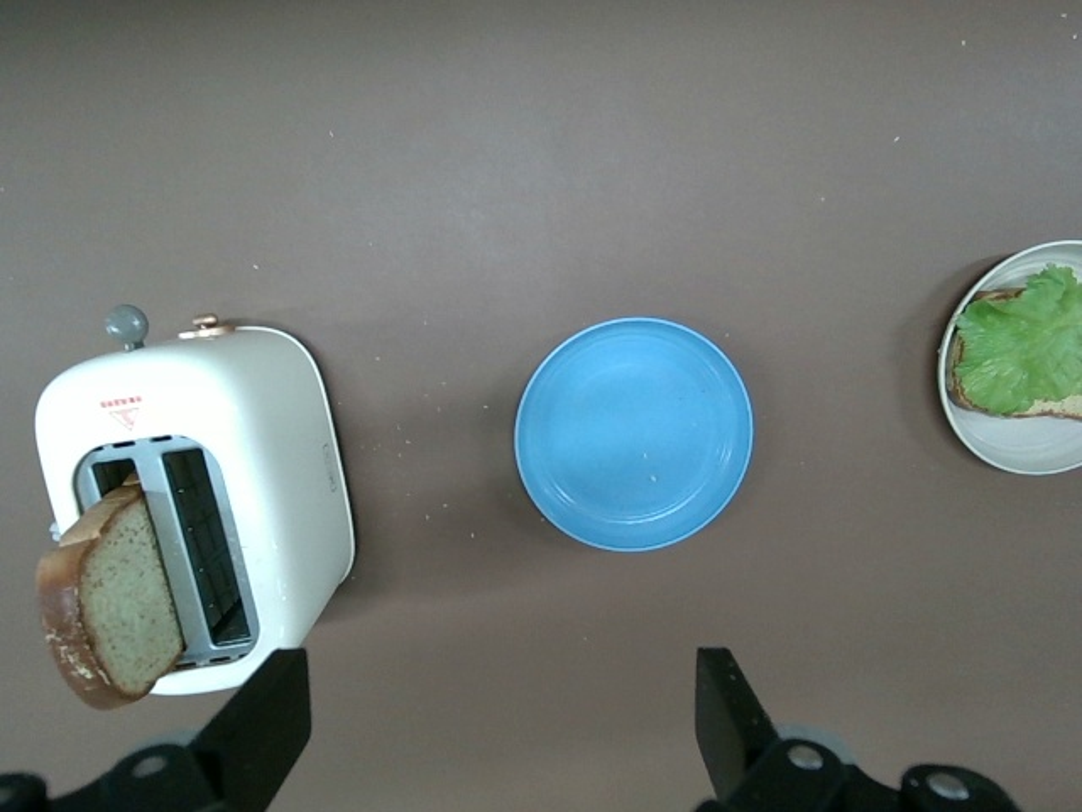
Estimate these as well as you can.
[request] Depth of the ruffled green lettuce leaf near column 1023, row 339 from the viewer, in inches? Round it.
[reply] It's about 21 inches away.
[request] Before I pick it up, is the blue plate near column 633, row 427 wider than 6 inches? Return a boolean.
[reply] True
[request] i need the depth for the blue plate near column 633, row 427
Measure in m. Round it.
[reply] Estimated at 0.56 metres.
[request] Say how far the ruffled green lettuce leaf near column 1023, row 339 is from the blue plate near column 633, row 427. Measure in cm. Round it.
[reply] 33 centimetres
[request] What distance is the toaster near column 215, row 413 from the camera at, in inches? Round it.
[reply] Depth: 15 inches.
